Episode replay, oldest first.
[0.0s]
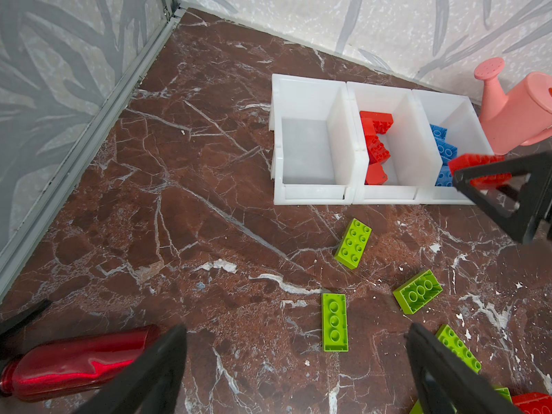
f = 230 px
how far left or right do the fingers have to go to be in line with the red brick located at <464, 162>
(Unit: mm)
right by 177
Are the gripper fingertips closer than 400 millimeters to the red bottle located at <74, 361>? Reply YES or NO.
YES
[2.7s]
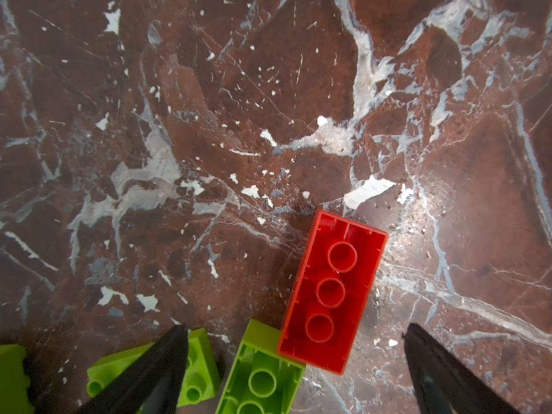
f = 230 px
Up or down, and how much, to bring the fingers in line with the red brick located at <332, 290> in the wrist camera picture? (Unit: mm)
up by 8
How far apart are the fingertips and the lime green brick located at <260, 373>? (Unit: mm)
34
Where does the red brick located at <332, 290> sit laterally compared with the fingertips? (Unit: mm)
right by 18
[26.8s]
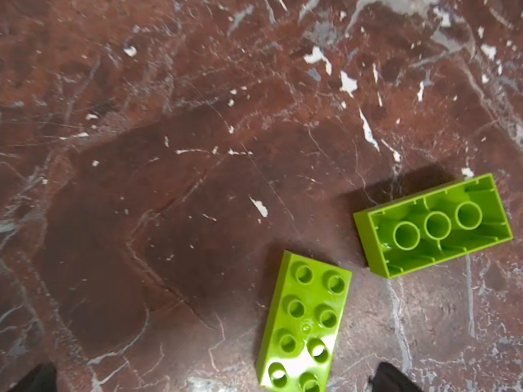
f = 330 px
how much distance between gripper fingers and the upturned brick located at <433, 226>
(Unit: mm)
141
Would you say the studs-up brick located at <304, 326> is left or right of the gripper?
right
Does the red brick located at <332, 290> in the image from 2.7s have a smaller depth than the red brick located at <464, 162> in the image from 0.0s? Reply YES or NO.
YES
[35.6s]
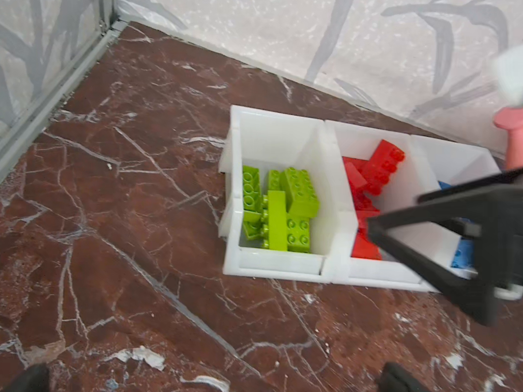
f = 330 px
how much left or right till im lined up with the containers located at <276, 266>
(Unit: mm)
right by 70
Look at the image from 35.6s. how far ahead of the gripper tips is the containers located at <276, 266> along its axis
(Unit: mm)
215
